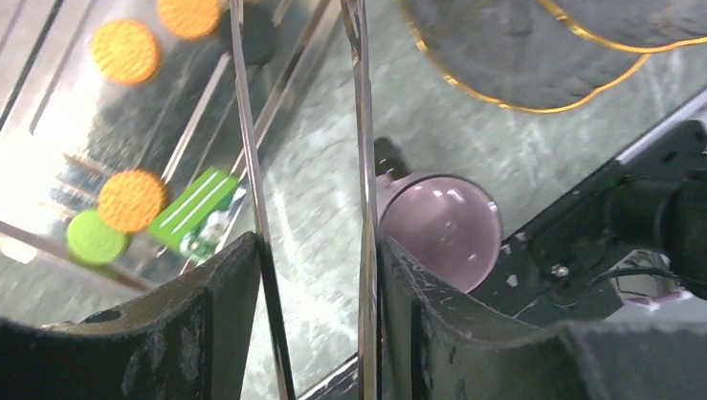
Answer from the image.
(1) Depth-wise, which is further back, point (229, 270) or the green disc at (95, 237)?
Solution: green disc at (95, 237)
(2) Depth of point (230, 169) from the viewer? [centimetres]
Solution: 33.7
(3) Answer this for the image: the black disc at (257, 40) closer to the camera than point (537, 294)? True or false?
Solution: True.
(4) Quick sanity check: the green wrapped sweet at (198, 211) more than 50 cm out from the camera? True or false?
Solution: False.
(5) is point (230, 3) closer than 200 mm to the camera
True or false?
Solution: False.
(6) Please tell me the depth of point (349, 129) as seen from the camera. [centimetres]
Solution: 35.0
